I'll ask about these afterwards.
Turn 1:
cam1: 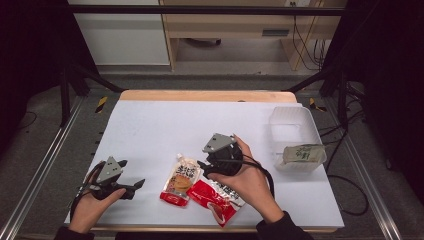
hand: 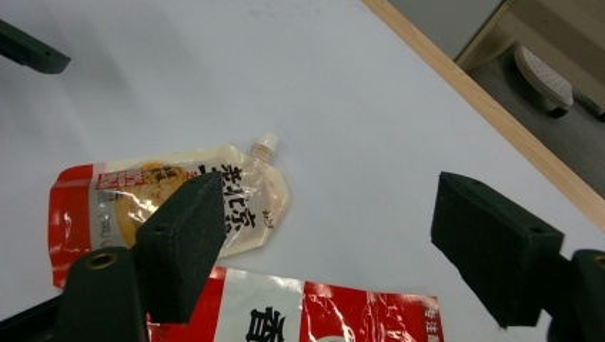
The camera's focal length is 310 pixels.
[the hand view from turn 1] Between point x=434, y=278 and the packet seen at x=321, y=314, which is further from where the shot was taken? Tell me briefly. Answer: Point x=434, y=278, I'd say.
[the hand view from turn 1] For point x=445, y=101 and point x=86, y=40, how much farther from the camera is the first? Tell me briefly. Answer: About 90 mm further away.
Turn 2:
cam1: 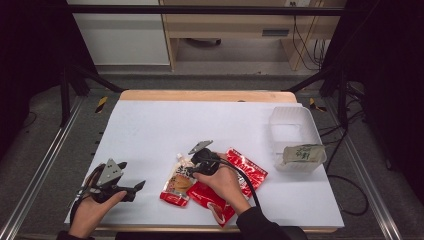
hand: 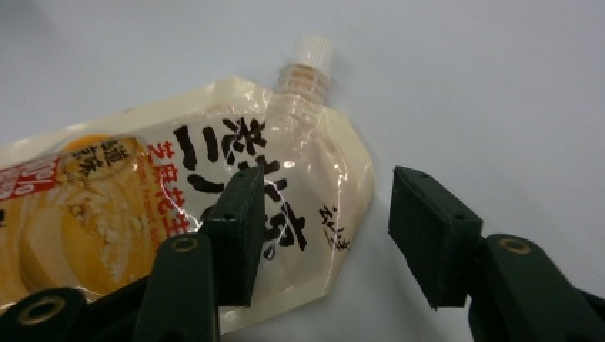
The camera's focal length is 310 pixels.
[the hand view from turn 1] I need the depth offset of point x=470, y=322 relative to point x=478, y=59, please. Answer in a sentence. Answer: Depth difference is -1269 mm.
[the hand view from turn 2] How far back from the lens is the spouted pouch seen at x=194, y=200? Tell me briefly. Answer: About 106 mm from the camera.
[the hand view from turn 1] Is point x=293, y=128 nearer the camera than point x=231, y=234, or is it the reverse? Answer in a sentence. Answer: The closer one is point x=231, y=234.
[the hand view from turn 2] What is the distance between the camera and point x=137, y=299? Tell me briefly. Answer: Roughly 63 mm.
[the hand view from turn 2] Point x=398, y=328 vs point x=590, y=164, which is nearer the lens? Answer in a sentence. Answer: Pretty sure it's point x=398, y=328.
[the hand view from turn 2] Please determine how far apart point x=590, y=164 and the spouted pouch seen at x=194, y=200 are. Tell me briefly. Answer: Somewhere around 156 mm.
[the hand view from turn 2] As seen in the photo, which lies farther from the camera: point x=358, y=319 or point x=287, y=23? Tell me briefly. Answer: Point x=287, y=23, by depth.
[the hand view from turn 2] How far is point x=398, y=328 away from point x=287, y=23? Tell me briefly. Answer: Around 143 mm.
